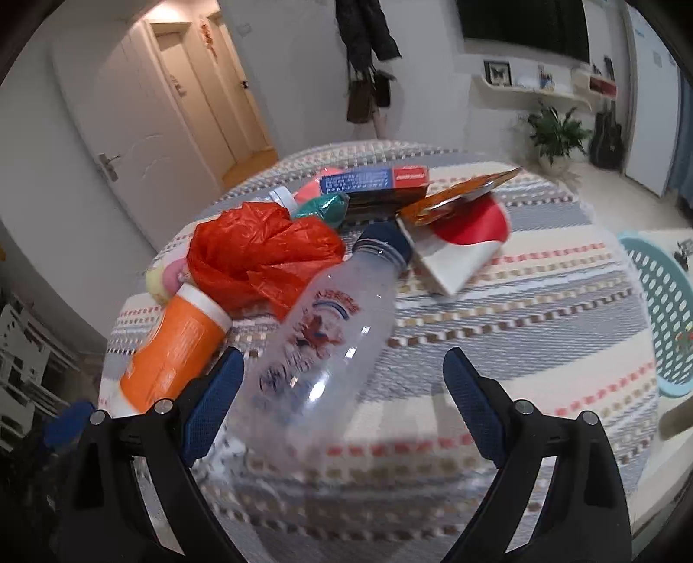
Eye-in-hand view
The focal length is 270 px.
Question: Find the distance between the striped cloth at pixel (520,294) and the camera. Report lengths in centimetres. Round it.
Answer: 16 centimeters

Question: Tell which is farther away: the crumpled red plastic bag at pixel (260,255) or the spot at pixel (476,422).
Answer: The crumpled red plastic bag at pixel (260,255)

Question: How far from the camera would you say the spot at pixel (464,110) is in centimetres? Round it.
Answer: 134 centimeters

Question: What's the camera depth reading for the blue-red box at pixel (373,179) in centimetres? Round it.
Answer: 20 centimeters

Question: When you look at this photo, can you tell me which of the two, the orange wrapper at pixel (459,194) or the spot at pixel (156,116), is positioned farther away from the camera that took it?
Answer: The spot at pixel (156,116)

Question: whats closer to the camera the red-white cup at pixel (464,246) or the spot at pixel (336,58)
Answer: The red-white cup at pixel (464,246)

